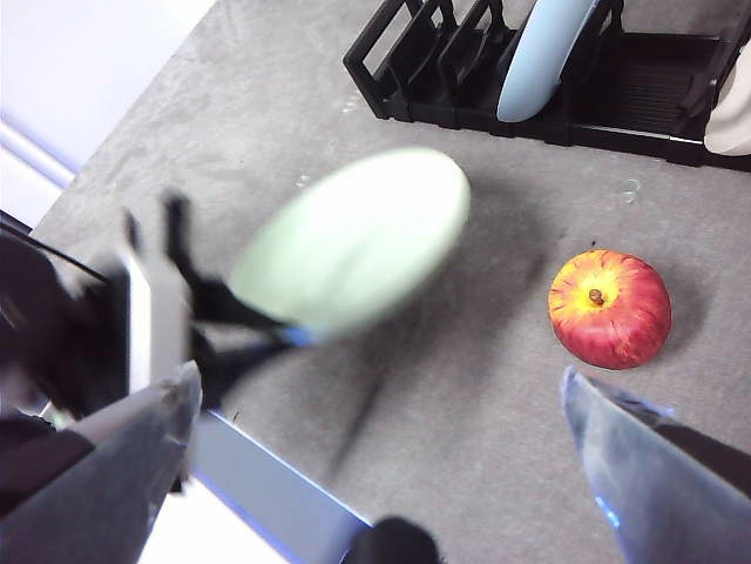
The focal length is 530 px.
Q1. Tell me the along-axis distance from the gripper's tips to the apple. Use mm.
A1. approximately 166 mm

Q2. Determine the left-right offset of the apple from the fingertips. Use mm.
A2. 131 mm to the right

